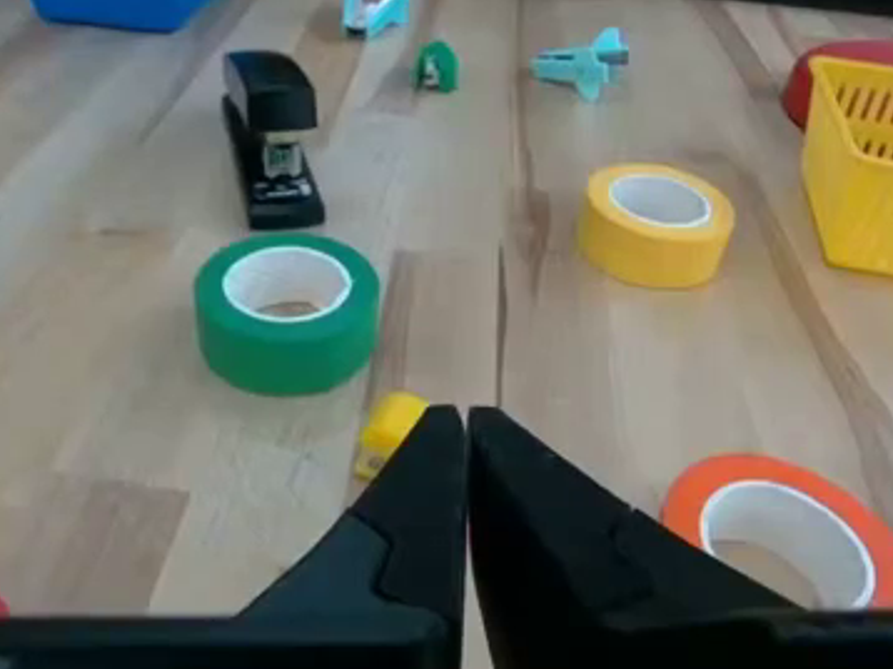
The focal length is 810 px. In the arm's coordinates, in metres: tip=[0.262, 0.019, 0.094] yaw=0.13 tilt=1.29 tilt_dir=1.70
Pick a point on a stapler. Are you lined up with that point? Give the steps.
Stapler: pixel (268, 103)
Going straight down, the gripper lands: below the picture
Gap right in the picture ≈ -0.066 m
Gap up in the picture ≈ 0.231 m
Picture right, in the arm's axes = (cos(yaw), sin(yaw)) = (cos(0.13), sin(0.13)) = (0.992, 0.130)
Picture up, in the arm's axes = (-sin(yaw), cos(yaw)) = (-0.130, 0.992)
Move = gap right * picture right + gap up * picture up = -0.066 * (0.992, 0.130) + 0.231 * (-0.130, 0.992) = (-0.096, 0.221) m
Target = tip + move = (0.262, 0.019) + (-0.096, 0.221) = (0.166, 0.240) m
Length of the move = sqrt((-0.096)^2 + 0.221^2) = 0.241 m
Lined up (within 0.02 m)? 0.241 >= 0.02, so no
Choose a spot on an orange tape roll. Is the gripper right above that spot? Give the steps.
Orange tape roll: pixel (749, 500)
Going straight down, the gripper lands: below the picture
Gap right in the picture ≈ 0.087 m
Gap up in the picture ≈ 0.073 m
Picture right, in the arm's axes = (cos(yaw), sin(yaw)) = (cos(0.13), sin(0.13)) = (0.992, 0.130)
Picture up, in the arm's axes = (-sin(yaw), cos(yaw)) = (-0.130, 0.992)
Move = gap right * picture right + gap up * picture up = 0.087 * (0.992, 0.130) + 0.073 * (-0.130, 0.992) = (0.077, 0.084) m
Target = tip + move = (0.262, 0.019) + (0.077, 0.084) = (0.339, 0.103) m
Length of the move = sqrt(0.077^2 + 0.084^2) = 0.114 m
Lined up (within 0.02 m)? 0.114 >= 0.02, so no
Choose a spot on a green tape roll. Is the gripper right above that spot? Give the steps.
Green tape roll: pixel (285, 288)
Going straight down, the gripper lands: below the picture
Gap right in the picture ≈ -0.053 m
Gap up in the picture ≈ 0.168 m
Picture right, in the arm's axes = (cos(yaw), sin(yaw)) = (cos(0.13), sin(0.13)) = (0.992, 0.130)
Picture up, in the arm's axes = (-sin(yaw), cos(yaw)) = (-0.130, 0.992)
Move = gap right * picture right + gap up * picture up = -0.053 * (0.992, 0.130) + 0.168 * (-0.130, 0.992) = (-0.074, 0.160) m
Target = tip + move = (0.262, 0.019) + (-0.074, 0.160) = (0.188, 0.179) m
Length of the move = sqrt((-0.074)^2 + 0.160^2) = 0.176 m
Lined up (within 0.02 m)? 0.176 >= 0.02, so no
